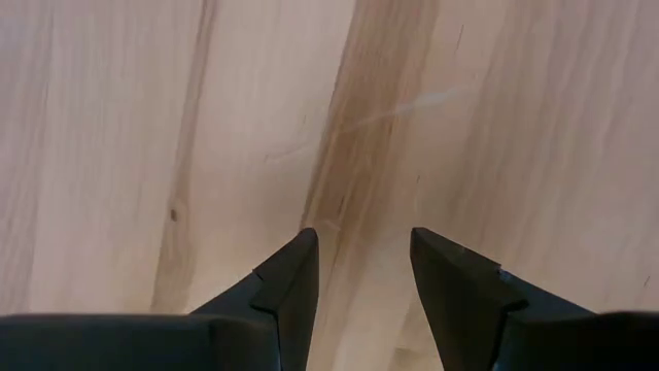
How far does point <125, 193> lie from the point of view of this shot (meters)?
0.119 meters.
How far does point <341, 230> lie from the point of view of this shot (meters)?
0.121 meters.
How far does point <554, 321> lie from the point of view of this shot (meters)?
0.046 meters.
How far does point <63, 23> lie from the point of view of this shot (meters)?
0.108 meters.
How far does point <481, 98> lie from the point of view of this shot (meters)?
0.112 meters.
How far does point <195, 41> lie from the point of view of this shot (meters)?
0.109 meters.
